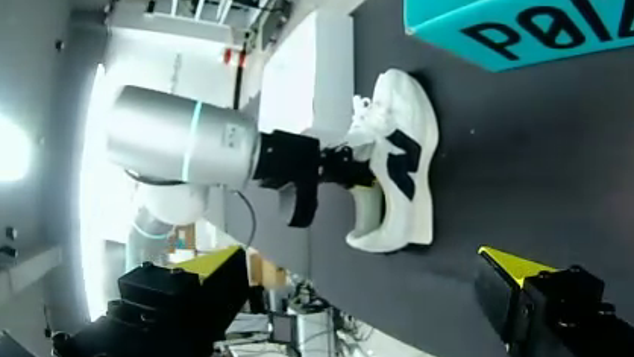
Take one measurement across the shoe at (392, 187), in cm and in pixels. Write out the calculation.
Real size ~ 27.8 cm
Edge pixels: (392, 70), (392, 251)
Size in the image = 251 - 70 = 181 px
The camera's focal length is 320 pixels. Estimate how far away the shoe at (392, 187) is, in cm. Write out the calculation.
Distance = focal length * real size / size in the image = 320 * 27.8 / 181 = 49.1 cm
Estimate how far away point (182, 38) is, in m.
4.289
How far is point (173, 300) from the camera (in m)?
0.062
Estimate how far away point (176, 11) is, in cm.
415.4
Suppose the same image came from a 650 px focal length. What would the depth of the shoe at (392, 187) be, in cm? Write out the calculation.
Distance = focal length * real size / size in the image = 650 * 27.8 / 181 = 99.8 cm
